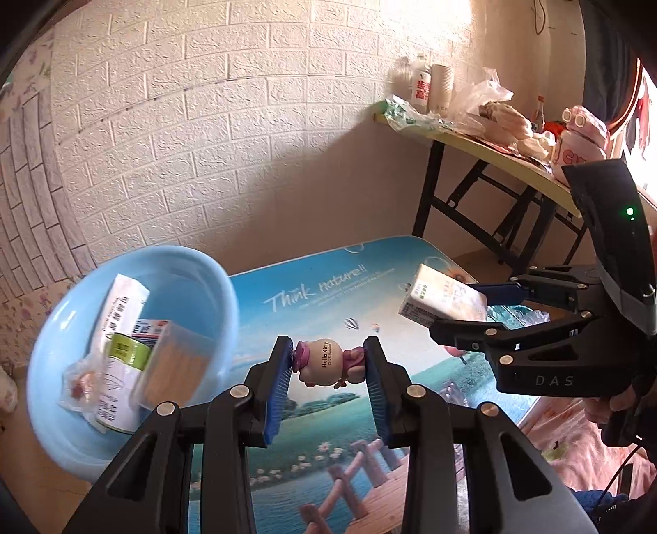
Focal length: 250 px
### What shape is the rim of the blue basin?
Round

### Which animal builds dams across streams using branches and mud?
The beaver

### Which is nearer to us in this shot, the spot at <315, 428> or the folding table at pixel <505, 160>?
Looks like the spot at <315, 428>.

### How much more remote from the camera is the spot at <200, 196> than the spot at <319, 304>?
Approximately 10.2 in.

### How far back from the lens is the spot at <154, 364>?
Looks like 7.3 in.

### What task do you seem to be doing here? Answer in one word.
Tidying

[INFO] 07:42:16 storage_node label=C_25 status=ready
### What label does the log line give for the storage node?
The storage node's label is C_25.

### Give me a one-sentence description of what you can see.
A black gripper holds a small pink and purple toy over a table with a seaside picture on it, with a blue basin of packaged items on the left and a second gripper holding a small white box on the right.

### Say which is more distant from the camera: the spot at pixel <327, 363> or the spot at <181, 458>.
The spot at pixel <327, 363> is further away.

